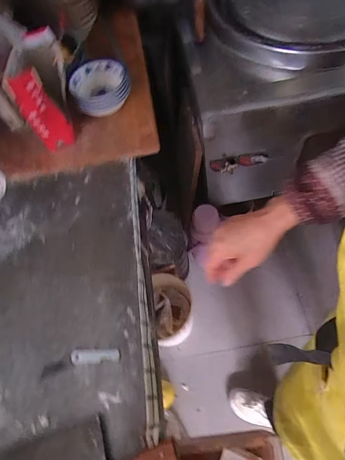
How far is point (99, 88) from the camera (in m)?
0.736
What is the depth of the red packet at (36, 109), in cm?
67.7
